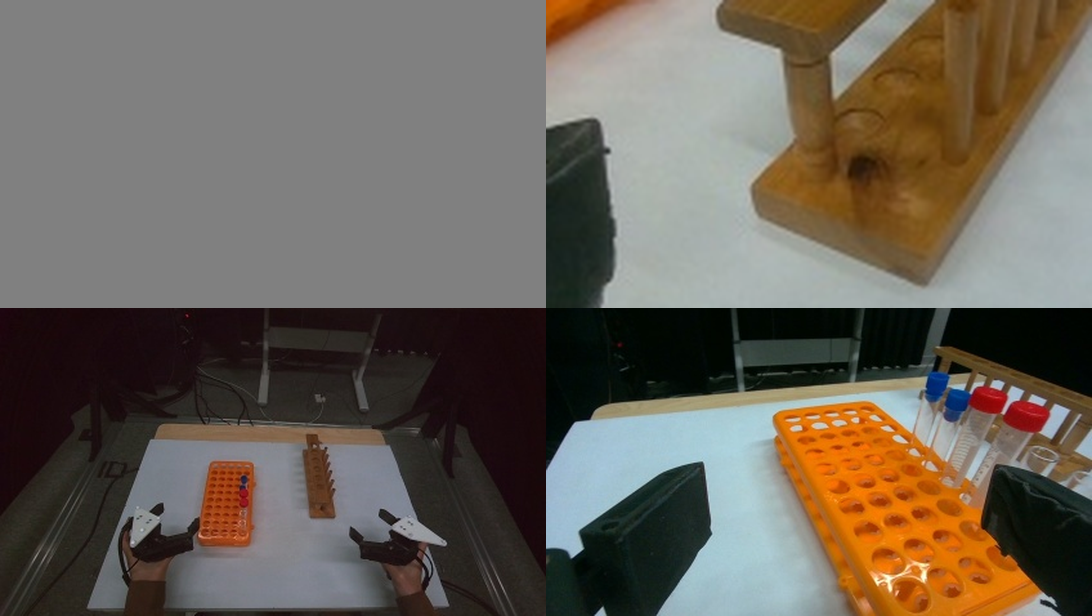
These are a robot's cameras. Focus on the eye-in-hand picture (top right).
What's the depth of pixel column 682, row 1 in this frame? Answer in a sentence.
It's roughly 38.1 cm from the lens.
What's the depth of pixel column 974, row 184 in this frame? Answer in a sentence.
It's roughly 23.2 cm from the lens.
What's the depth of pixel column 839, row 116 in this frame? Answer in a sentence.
It's roughly 26.6 cm from the lens.
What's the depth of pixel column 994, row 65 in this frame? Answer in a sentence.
It's roughly 24.2 cm from the lens.
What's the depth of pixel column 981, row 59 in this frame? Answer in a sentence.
It's roughly 24.4 cm from the lens.
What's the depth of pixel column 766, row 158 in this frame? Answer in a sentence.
It's roughly 27.5 cm from the lens.
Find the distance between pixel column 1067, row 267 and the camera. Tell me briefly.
Looks like 21.9 cm.
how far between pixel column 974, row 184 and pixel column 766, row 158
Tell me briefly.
roughly 8.5 cm
